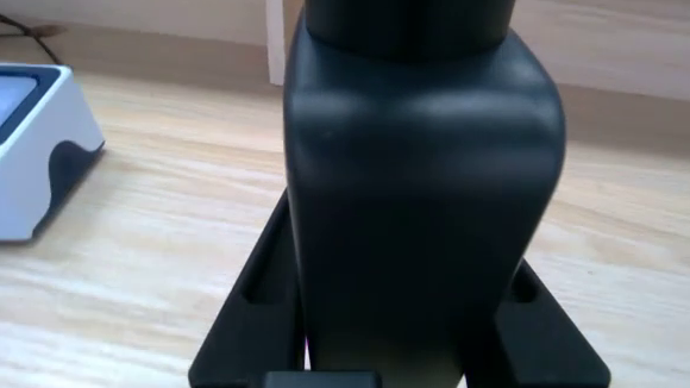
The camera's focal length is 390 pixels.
(1) What is the direct line distance between the bottle at (x=421, y=167) and the spot at (x=106, y=288)? Answer in inches.
Solution: 9.7 inches.
(2) In terms of depth, which comes first from the camera: the spot at (x=211, y=25) or the spot at (x=332, y=227)?
Solution: The spot at (x=332, y=227).
(3) The spot at (x=106, y=288) is how far from the camera? Answer in inches.
Solution: 9.2 inches.
(4) What depth would a depth sensor at the camera report for the bottle at (x=421, y=167)? Answer in inches.
Solution: 2.0 inches.
